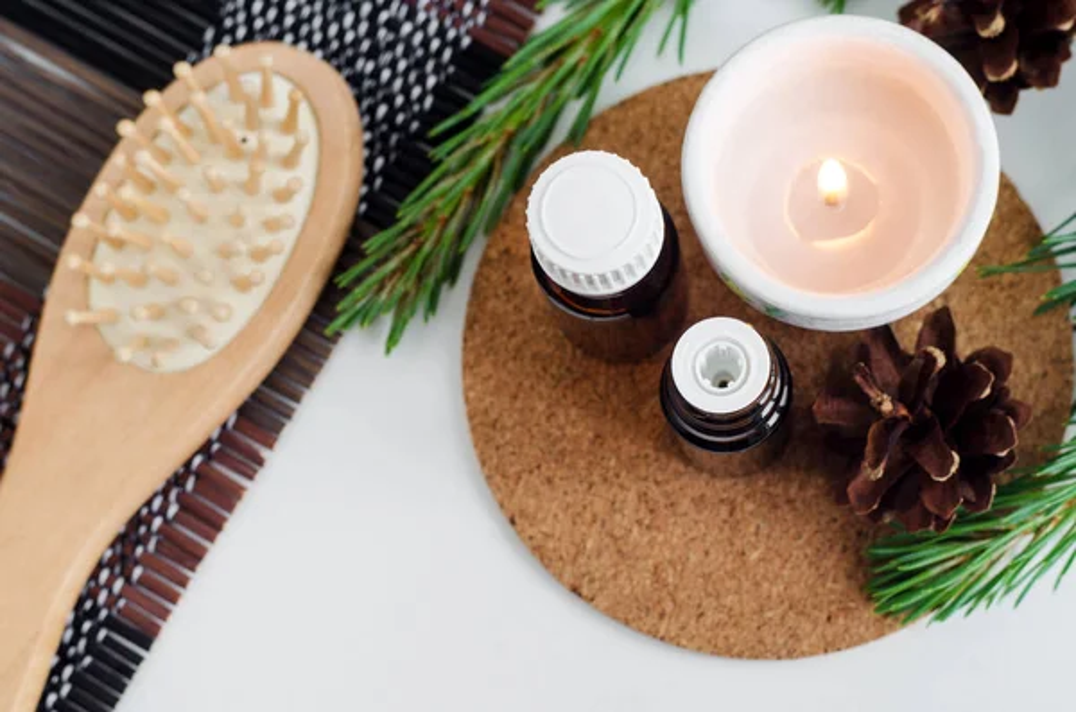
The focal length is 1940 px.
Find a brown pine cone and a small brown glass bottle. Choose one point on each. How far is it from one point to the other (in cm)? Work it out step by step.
Brown pine cone: at (922, 425), depth ~ 35.9 cm
Small brown glass bottle: at (607, 257), depth ~ 33.7 cm
Gap across the image ~ 6.6 cm
Depth gap = 35.9 - 33.7 = 2.2 cm
Total distance = sqrt(gap across the image**2 + depth gap**2) = sqrt(6.6**2 + 2.2**2) = 7.0 cm
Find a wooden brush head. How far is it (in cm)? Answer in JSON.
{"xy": [196, 210], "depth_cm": 38.9}
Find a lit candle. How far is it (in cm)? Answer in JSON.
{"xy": [841, 171], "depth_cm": 35.9}
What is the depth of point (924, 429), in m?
0.359
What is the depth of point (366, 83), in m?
0.417
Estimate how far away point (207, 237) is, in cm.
39.8
